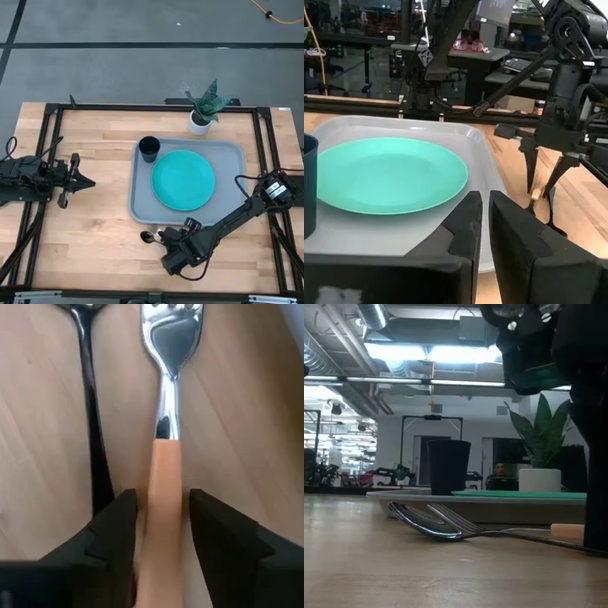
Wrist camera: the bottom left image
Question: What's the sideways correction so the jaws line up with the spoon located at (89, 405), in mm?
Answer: Roughly 28 millimeters left for the spoon located at (89, 405).

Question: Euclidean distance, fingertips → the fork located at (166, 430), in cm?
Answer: Something like 3.0 centimeters.

